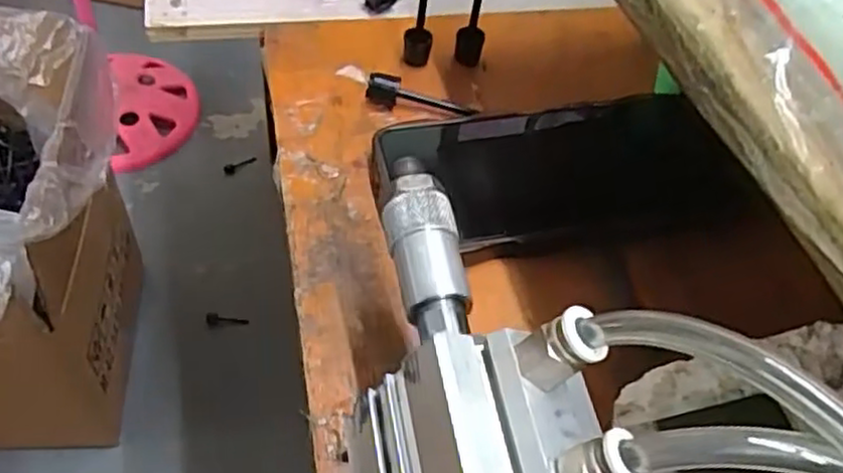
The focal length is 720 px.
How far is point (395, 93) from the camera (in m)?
0.357
